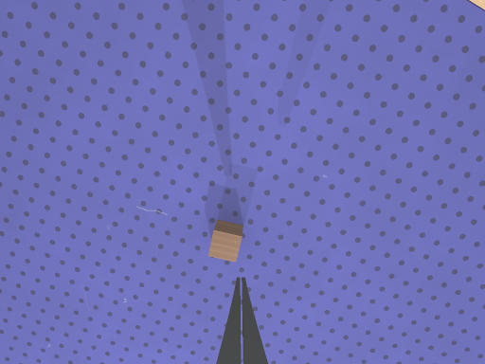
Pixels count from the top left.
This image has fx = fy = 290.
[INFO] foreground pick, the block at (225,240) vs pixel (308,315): The block at (225,240)
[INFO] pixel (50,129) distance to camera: 21.7 centimetres
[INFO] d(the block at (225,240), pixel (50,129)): 15.6 centimetres
